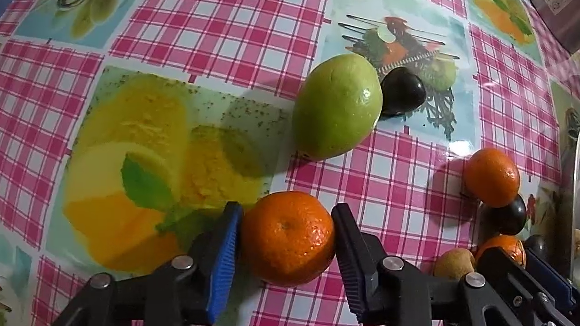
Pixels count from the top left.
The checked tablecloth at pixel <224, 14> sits 16.3 centimetres from the camera.
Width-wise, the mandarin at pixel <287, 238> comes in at 3.6 centimetres.
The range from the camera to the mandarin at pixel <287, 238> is 9.6 centimetres.
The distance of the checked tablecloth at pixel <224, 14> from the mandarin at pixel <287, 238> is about 13.6 centimetres.
